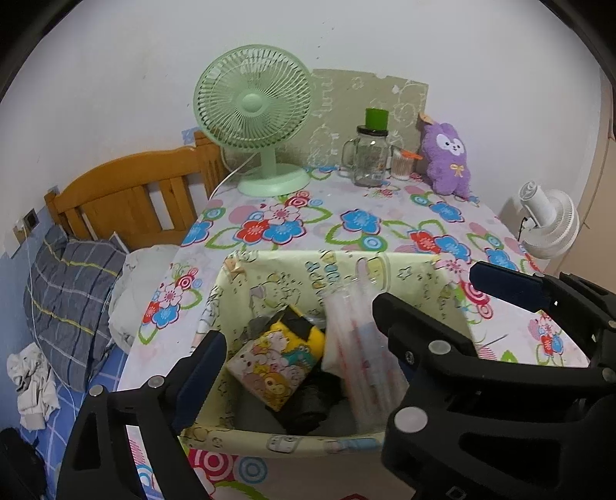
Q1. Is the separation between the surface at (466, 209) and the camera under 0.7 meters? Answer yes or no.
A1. Yes.

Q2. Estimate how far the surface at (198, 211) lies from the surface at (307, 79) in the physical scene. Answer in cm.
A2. I get 54.5 centimeters.

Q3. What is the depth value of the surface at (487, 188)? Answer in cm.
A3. About 64.2 centimeters.

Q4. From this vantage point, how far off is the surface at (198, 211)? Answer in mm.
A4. It's roughly 698 millimeters from the lens.

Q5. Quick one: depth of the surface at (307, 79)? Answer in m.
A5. 0.316 meters.

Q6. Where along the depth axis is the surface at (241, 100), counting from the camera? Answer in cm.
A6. I'd say 30.6 centimeters.

